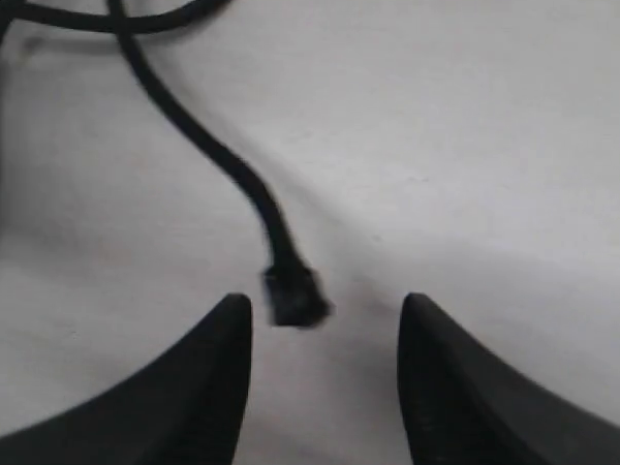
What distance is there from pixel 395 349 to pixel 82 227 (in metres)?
0.138

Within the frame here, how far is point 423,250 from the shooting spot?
181 millimetres

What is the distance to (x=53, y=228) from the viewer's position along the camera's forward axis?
0.220 m

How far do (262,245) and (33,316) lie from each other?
108 mm

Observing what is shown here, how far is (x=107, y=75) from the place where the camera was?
8.45 inches

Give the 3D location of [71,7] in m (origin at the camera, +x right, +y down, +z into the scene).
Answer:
(-0.103, -0.098, 0.220)

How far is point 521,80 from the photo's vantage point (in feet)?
0.569

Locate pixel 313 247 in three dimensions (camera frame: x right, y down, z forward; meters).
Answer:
(0.001, 0.006, 0.191)

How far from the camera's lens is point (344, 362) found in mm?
188

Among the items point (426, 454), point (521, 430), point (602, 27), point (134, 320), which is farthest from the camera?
point (134, 320)

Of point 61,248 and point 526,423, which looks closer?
point 526,423

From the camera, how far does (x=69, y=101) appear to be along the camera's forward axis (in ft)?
0.719

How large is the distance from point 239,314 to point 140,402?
34 mm

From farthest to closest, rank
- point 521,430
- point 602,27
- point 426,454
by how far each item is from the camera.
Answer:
point 602,27 → point 426,454 → point 521,430

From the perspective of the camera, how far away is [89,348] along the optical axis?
0.703 ft

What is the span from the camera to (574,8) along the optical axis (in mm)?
169

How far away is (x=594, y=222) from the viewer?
0.167m

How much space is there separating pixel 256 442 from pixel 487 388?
138mm

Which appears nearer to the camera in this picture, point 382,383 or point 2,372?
point 382,383

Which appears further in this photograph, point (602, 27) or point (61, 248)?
point (61, 248)

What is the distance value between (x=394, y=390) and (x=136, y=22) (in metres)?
0.174

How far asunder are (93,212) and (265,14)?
10.8 centimetres

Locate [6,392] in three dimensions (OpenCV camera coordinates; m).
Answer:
(-0.130, 0.068, 0.224)
